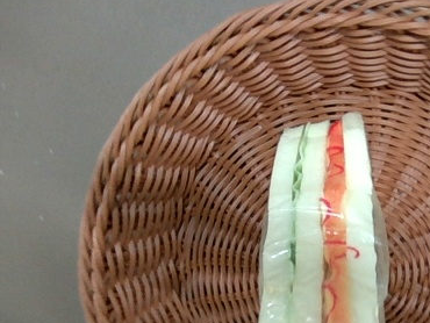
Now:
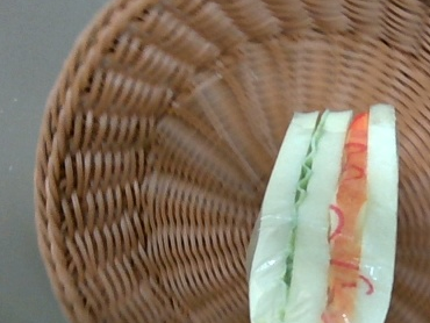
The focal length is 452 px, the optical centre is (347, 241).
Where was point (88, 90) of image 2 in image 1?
[141, 143]
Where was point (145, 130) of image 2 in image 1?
[186, 180]
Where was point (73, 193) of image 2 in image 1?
[117, 243]
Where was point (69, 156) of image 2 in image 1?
[116, 206]
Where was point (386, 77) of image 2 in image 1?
[419, 128]
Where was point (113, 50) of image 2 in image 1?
[168, 106]
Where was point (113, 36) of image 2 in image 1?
[169, 93]
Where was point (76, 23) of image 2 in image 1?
[117, 79]
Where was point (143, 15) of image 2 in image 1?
[200, 74]
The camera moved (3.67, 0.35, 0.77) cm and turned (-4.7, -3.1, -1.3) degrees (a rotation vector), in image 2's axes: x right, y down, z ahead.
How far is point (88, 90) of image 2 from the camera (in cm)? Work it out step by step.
Match in image 1: (141, 143)
Lens distortion: small
With the camera's turn undone = (141, 143) rotated by (4.7, 3.1, 1.3) degrees = (168, 102)
Parallax in x = 168 - 88 = 80 px
Pixels from centre = 168 - 347 = -179 px
Depth = (focal length * move right - pixels from centre * move ahead) / parallax = (452 * 3.67 - (-179) * 0.77) / 80 = (1658.84 - (-137.83)) / 80 = 1796.67 / 80 = 22.5 cm
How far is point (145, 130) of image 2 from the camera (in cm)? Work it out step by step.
Match in image 1: (186, 180)
Lens distortion: small
With the camera's turn undone = (186, 180) rotated by (4.7, 3.1, 1.3) degrees = (213, 140)
Parallax in x = 213 - 145 = 68 px
Pixels from centre = 213 - 347 = -134 px
Depth = (focal length * move right - pixels from centre * move ahead) / parallax = (452 * 3.67 - (-134) * 0.77) / 68 = (1658.84 - (-103.18)) / 68 = 1762.02 / 68 = 25.9 cm
